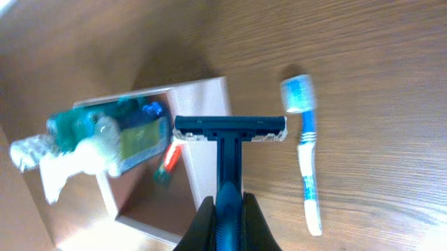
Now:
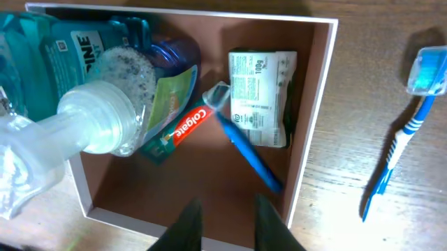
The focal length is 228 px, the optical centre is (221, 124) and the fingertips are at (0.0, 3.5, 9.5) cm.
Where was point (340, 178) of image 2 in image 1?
[281, 188]
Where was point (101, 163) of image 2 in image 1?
[124, 185]
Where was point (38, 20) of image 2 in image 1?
[74, 111]
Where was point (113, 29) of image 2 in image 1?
[116, 106]
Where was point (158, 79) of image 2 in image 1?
[122, 130]
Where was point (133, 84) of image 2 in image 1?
[108, 135]
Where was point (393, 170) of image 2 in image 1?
[312, 177]
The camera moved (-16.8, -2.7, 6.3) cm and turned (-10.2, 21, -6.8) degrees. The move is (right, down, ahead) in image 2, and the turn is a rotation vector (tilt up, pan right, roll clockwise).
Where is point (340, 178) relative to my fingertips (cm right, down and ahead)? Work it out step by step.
Match in image 1: (281, 188)
Lens distortion: small
Without the rotation = (281, 188) rotated by (10.2, -21, 6.8) degrees = (190, 146)
Parallax in x = 190 - 340 = -150 px
Pixels from centre = 190 - 221 = -31 px
Depth = (focal length · move right - pixels from centre · move ahead) / parallax = (228 · (-16.8) - (-31) · 6.3) / (-150) = (-3830.4 - (-195.3)) / (-150) = -3635.1 / (-150) = 24.2 cm
Right of the camera = (x - centre x) · depth / focal length = (340 - 221) · 24.2 / 228 = 12.6 cm
Down from the camera = (y - centre y) · depth / focal length = (178 - 124) · 24.2 / 228 = 5.7 cm
Offset = (right, down, depth) - fingertips = (12.6, 5.7, 24.2) - (0.0, 3.5, 9.5) = (12.6, 2.2, 14.7) cm
If I closed now, would that point be between the fingertips? no
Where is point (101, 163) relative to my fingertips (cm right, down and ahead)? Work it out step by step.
Match in image 1: (124, 185)
Lens distortion: small
Without the rotation = (124, 185) rotated by (10.2, -21, 6.8) degrees = (0, 133)
Parallax in x = 0 - 101 = -101 px
Pixels from centre = 0 - 221 = -221 px
Depth = (focal length · move right - pixels from centre · move ahead) / parallax = (228 · (-16.8) - (-221) · 6.3) / (-101) = (-3830.4 - (-1392.3)) / (-101) = -2438.1 / (-101) = 24.1 cm
Right of the camera ≈ -12.8 cm
Down from the camera ≈ 4.2 cm
Offset = (right, down, depth) - fingertips = (-12.8, 4.2, 24.1) - (0.0, 3.5, 9.5) = (-12.8, 0.7, 14.6) cm
If I closed now, would that point be between the fingertips? no
